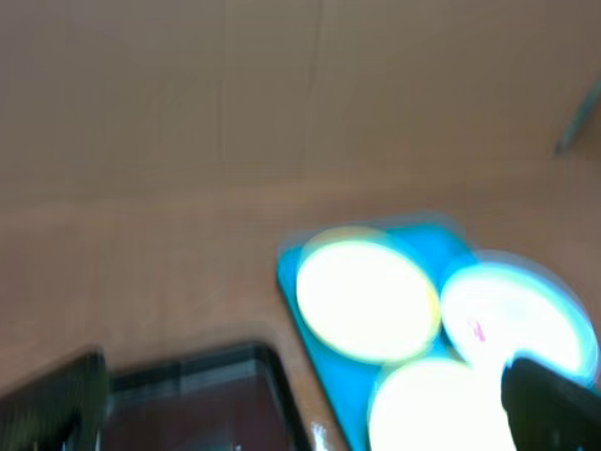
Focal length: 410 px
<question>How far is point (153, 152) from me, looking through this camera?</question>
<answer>Around 638 mm.</answer>
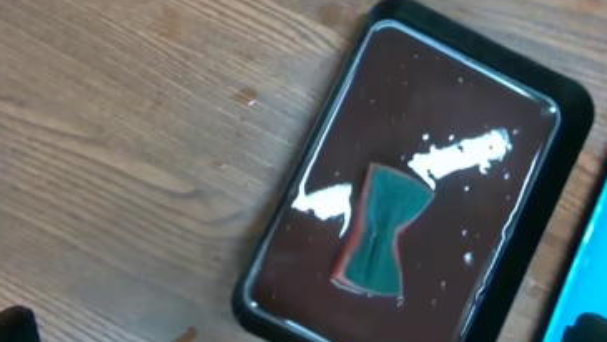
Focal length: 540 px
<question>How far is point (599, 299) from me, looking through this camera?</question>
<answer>Around 433 mm.</answer>
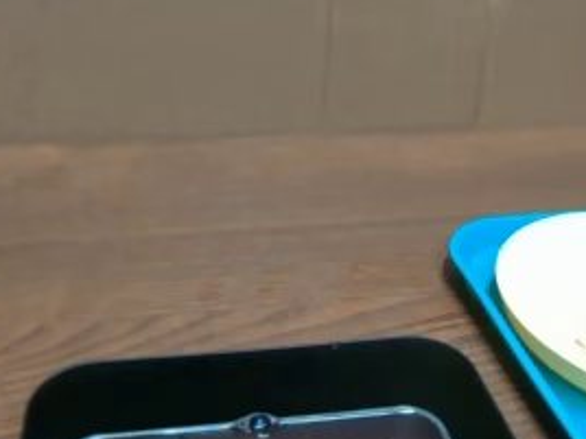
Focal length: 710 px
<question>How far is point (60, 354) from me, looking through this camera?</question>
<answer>Around 367 mm.</answer>
